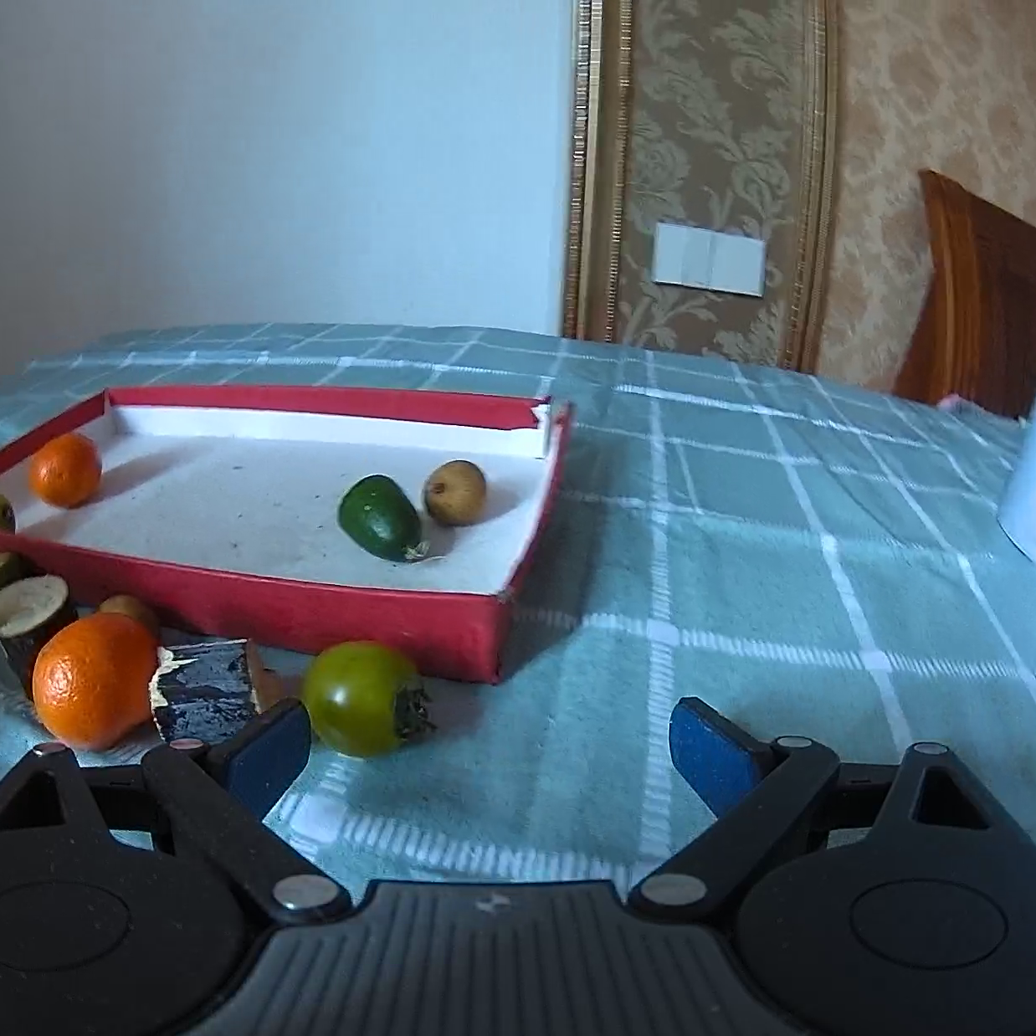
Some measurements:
Question: In image coordinates where x increases rightward, what sign, positive or negative, does the horizontal displacement from the dark blue-black chunk to the dark green fruit at (x=381, y=517) have?
Answer: positive

Question: If you cut the photo vertically between the dark green fruit at (x=381, y=517) and the dark blue-black chunk, would the dark blue-black chunk be on the left-hand piece?
Answer: yes

Question: With view-space z negative in front of the camera, would the small brown fruit at (x=454, y=492) or the dark blue-black chunk have a z of smaller magnitude? Answer the dark blue-black chunk or the small brown fruit at (x=454, y=492).
Answer: the dark blue-black chunk

Question: Sweeping your eyes across from the right edge, would the red tray at (x=295, y=602) be seen before or after the midpoint?
Answer: after

